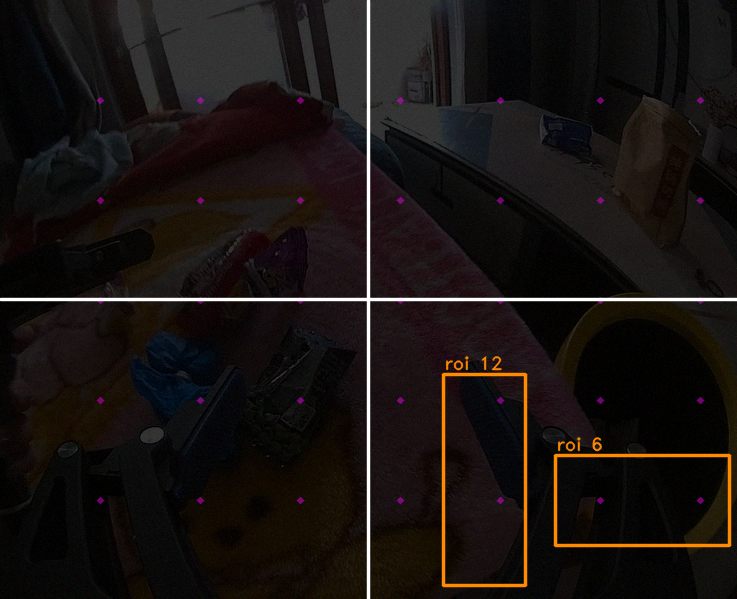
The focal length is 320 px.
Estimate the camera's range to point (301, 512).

0.130 m

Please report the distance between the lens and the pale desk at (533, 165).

0.639 m

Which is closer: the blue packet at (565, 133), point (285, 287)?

point (285, 287)

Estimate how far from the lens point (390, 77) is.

2.372 m

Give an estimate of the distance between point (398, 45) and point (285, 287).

2.750 m

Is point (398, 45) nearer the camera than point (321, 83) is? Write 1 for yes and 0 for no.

0

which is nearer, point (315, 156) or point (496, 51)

point (315, 156)

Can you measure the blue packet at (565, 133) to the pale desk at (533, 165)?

0.225 m

